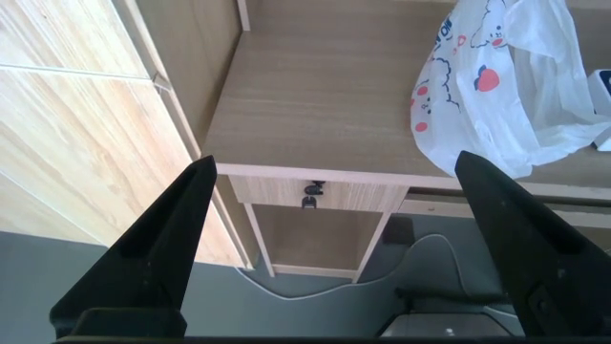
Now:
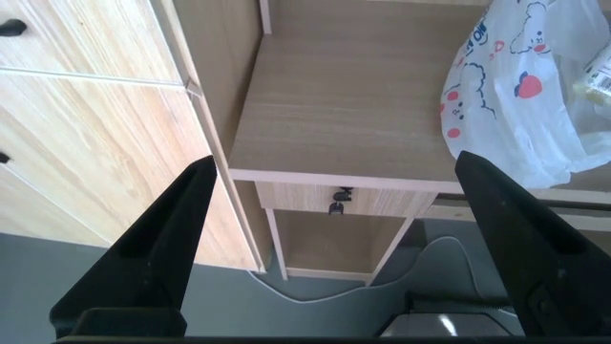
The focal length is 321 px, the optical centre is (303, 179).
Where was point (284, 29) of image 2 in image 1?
[264, 26]
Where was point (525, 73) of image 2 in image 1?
[483, 66]
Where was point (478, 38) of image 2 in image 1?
[445, 34]
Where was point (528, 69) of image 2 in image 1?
[486, 62]
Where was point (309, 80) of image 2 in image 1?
[285, 76]
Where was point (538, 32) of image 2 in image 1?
[498, 27]
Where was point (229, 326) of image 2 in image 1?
[216, 322]
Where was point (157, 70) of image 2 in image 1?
[123, 64]
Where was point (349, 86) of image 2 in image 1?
[324, 82]
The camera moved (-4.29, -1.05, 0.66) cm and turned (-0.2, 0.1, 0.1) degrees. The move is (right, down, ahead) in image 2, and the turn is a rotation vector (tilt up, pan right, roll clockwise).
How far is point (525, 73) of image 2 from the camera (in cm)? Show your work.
In image 1: (483, 66)
Lens distortion: small
Corrected for the turn = (483, 66) rotated by (0.2, -0.1, -0.1) degrees = (482, 65)
Disparity in x = 482 - 525 = -43 px
Pixels from centre = 482 - 303 = 179 px
Depth = (focal length * move right - pixels from centre * move ahead) / disparity = (321 * (-4.29) - 179 * 0.66) / (-43) = (-1377.09 - 118.14) / (-43) = -1495.23 / (-43) = 34.8 cm
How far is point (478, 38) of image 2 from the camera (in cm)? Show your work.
In image 1: (445, 34)
Lens distortion: small
Corrected for the turn = (445, 34) rotated by (0.2, -0.1, -0.1) degrees = (444, 33)
Disparity in x = 444 - 478 = -34 px
Pixels from centre = 444 - 303 = 141 px
Depth = (focal length * move right - pixels from centre * move ahead) / disparity = (321 * (-4.29) - 141 * 0.66) / (-34) = (-1377.09 - 93.06) / (-34) = -1470.15 / (-34) = 43.2 cm
